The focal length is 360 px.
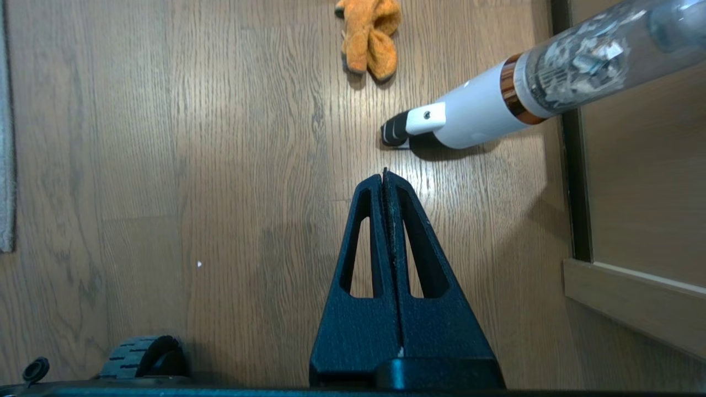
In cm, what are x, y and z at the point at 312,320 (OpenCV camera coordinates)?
(-6.3, 19.4, 56.1)

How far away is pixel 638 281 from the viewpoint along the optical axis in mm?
405

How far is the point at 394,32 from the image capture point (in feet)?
1.84

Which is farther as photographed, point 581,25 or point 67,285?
point 67,285

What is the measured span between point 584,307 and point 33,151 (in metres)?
0.94

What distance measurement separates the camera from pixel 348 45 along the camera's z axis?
0.52m

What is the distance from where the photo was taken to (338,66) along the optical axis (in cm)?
57.8

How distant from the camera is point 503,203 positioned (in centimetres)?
56.9

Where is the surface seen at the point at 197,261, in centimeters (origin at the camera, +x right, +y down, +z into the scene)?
(-25.0, 10.4, 57.2)

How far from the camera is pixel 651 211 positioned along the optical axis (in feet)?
1.32

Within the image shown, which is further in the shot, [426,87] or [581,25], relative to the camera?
[426,87]

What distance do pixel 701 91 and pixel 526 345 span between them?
1.355ft

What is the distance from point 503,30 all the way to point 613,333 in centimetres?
52.7

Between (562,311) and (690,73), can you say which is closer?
(690,73)

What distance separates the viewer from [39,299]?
0.58 metres

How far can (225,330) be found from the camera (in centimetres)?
56.7

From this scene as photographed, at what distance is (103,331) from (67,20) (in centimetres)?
52.2
